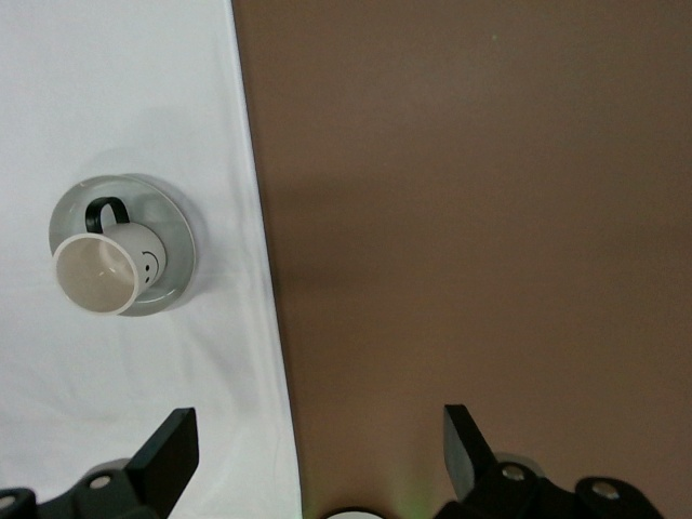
[request] What's the camera depth reading for the handle? Measure in centimetres. A rough figure will do. Digits only.
[reply] 44
[request] how wide would u say the white mug is
Measure in centimetres. A rough figure will do. Digits only.
[reply] 11
